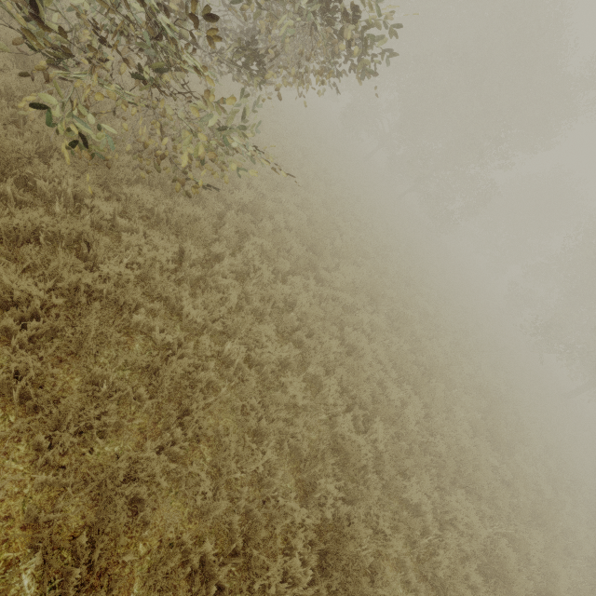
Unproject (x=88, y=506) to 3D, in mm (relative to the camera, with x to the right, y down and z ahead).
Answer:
(-2132, 2123, 3039)

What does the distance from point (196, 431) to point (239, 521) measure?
1.27 meters

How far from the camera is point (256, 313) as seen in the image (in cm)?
631

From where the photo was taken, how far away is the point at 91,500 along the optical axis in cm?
308

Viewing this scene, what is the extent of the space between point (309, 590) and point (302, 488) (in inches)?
48.4

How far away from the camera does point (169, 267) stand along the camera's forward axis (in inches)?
200

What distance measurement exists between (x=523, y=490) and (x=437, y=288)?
10.8 m

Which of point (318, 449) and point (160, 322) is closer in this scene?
point (160, 322)

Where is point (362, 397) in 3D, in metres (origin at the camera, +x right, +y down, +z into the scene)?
(1.38, 2.12, 6.37)

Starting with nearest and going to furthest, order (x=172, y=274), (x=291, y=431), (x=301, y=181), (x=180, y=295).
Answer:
(x=291, y=431) → (x=180, y=295) → (x=172, y=274) → (x=301, y=181)

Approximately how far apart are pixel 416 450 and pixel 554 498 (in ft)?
22.2

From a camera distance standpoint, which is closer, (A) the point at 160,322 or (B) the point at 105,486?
(B) the point at 105,486

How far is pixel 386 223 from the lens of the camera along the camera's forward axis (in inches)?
746

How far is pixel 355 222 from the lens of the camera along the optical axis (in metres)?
13.7

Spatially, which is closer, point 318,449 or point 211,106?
point 211,106

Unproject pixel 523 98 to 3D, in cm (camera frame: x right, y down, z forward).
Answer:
(1567, -1386, 2067)

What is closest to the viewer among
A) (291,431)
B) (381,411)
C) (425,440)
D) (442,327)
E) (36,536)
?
(36,536)

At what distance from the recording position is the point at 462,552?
5.50 m

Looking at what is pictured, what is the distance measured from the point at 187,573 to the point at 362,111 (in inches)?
1193

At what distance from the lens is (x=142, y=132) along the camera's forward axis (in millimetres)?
4246

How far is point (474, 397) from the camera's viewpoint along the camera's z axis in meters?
10.8

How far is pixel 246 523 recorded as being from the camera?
387cm

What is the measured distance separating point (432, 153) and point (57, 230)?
27.9 m
